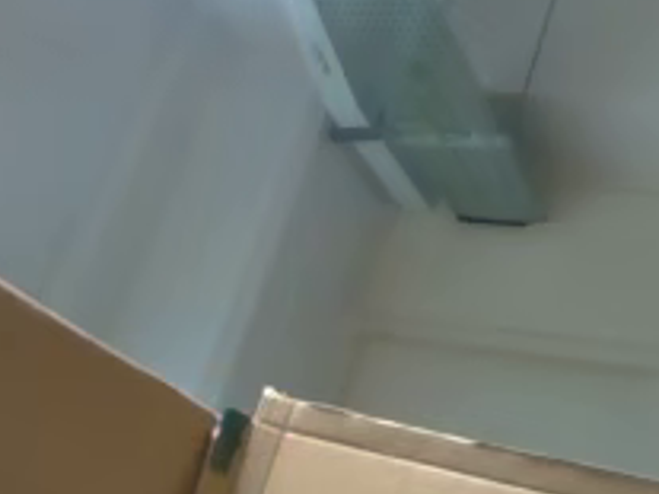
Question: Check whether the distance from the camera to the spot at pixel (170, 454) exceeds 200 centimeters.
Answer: No.

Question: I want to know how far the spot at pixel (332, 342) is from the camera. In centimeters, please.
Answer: 301.3 centimeters.

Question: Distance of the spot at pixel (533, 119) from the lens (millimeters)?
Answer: 2904 millimeters.

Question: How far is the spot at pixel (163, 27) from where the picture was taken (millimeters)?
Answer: 2815 millimeters.

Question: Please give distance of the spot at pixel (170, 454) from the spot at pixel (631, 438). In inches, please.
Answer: 75.5 inches.

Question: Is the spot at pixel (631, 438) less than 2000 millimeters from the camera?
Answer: No.

